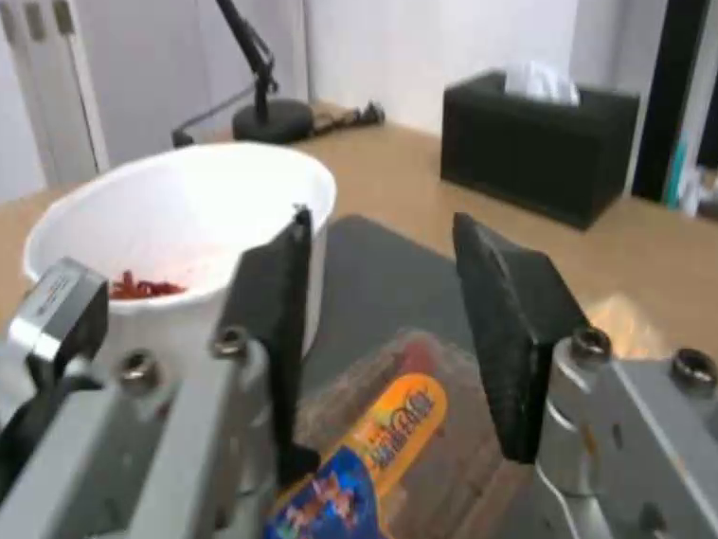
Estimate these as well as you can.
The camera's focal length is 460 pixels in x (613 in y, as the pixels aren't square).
Input: Find the difference in distance from the camera, pixel <480, 50> versus the tray near <390, 440>. I need it in centimeters. Answer in a sentence.
Output: My estimate is 41.6 centimeters.
Input: Is the bowl near <181, 212> less than 30 centimeters away from where the picture was taken?
Output: No.
Input: Depth reading at pixel <359, 208>, in centimeters? Tell me briefly.
Output: Close to 57.2 centimeters.
Input: distance from camera to pixel <481, 185>, in centimeters? Answer in a sentence.
Output: That's 58.6 centimeters.
Input: What distance separates the bowl near <181, 212> from the tray near <390, 440>, in centimeters? Tell me briefly.
Output: Roughly 28.2 centimeters.
